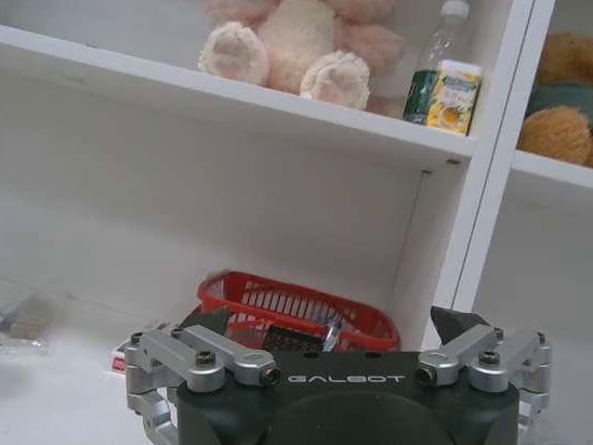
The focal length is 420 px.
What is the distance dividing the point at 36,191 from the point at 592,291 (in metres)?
0.885

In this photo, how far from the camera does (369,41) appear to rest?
0.518 m

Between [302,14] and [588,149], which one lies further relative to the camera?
[302,14]

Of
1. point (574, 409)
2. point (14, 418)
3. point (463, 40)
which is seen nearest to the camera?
point (14, 418)

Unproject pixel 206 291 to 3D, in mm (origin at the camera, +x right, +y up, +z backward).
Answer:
(-110, -84, -521)

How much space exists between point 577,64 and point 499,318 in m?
0.370

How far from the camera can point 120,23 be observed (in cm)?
66.9

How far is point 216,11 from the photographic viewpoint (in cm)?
52.2

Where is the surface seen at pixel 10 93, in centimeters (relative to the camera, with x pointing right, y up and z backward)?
(-46.2, 20.9, -69.3)

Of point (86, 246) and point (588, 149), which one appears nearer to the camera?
point (588, 149)

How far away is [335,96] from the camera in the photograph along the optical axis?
43.3cm

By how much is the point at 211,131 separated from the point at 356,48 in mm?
262

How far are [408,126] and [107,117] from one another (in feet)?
1.635

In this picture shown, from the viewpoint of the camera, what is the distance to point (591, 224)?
2.017 feet

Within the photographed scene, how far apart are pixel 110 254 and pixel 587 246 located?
0.737 m

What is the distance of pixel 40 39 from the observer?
1.419 feet

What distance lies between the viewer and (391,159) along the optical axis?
561mm

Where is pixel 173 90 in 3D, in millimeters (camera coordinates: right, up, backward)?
(-132, 142, -458)

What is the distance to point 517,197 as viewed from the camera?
0.597 metres

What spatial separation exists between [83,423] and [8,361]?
142 mm

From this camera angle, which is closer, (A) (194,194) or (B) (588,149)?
(B) (588,149)

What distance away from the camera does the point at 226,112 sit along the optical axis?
0.512m

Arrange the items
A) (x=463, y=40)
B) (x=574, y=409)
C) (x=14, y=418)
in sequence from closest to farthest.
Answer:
(x=14, y=418), (x=463, y=40), (x=574, y=409)
